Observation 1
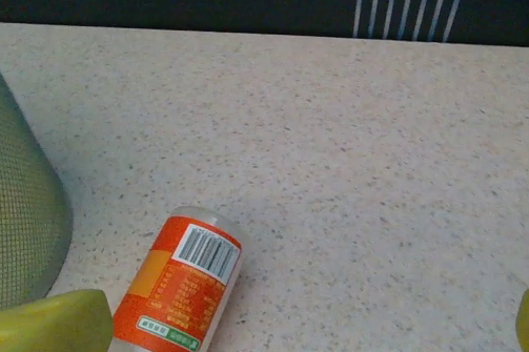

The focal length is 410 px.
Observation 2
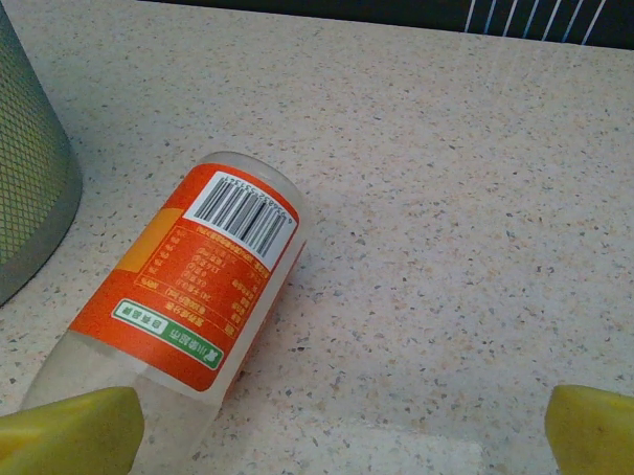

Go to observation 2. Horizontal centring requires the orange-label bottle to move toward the right.
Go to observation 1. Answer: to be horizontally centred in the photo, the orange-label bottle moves right.
